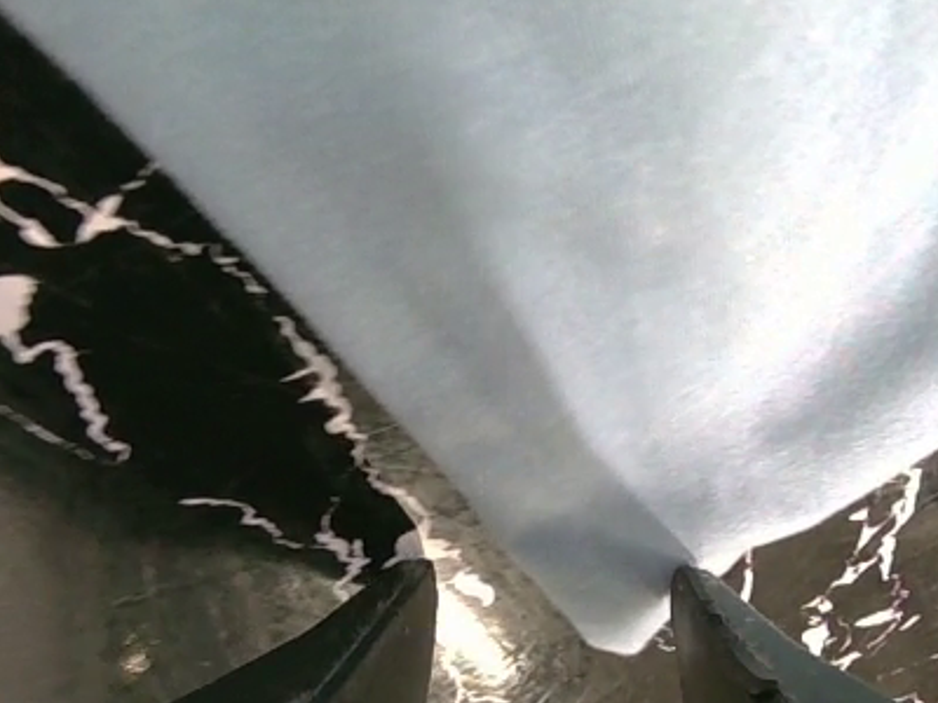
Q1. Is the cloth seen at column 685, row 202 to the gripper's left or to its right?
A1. Easy: right.

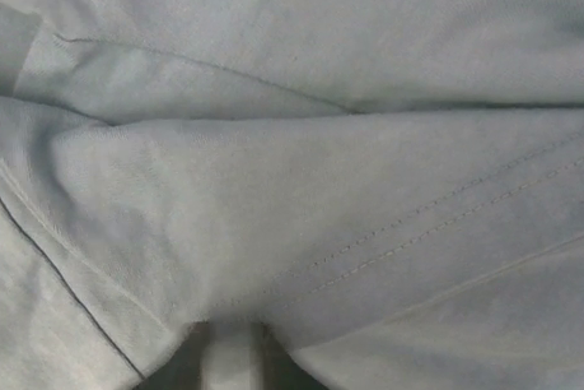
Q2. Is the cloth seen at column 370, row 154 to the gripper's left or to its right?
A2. Easy: right.

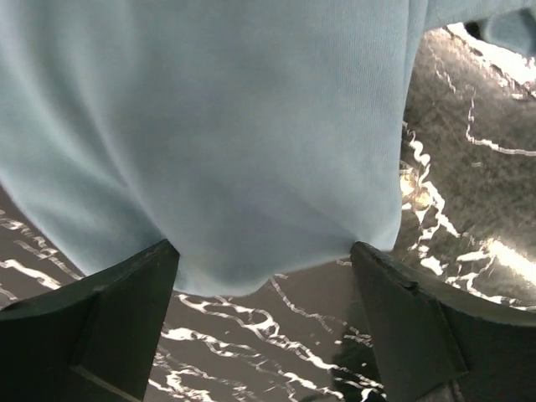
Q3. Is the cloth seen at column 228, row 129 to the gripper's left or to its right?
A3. Easy: left.

